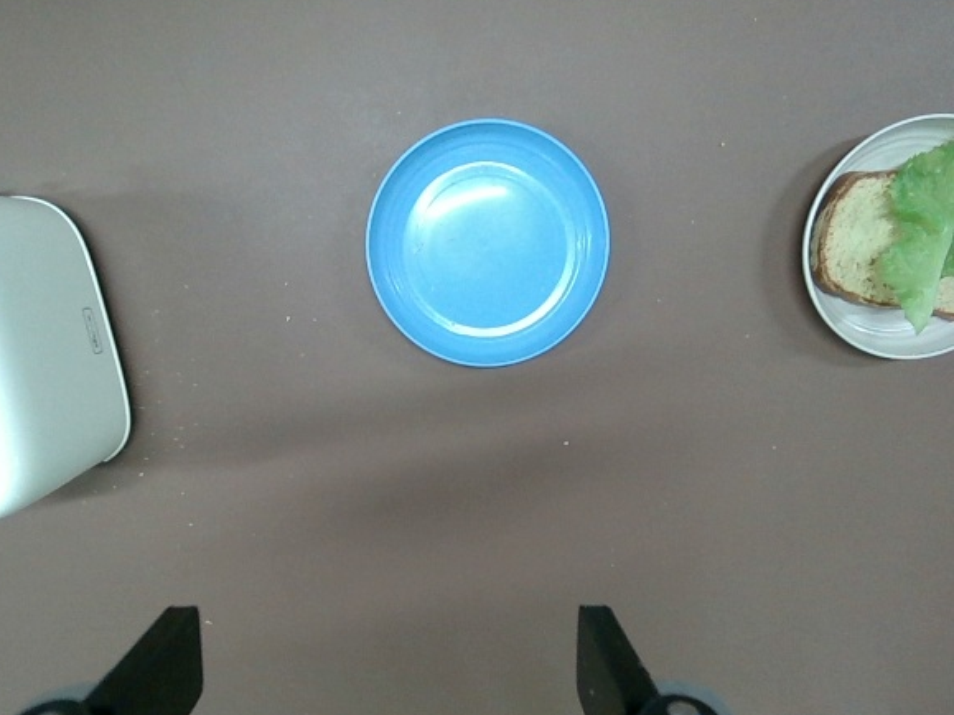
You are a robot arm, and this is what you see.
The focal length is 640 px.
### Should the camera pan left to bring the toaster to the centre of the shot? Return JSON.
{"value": "yes"}

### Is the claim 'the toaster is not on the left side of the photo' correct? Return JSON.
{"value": "no"}

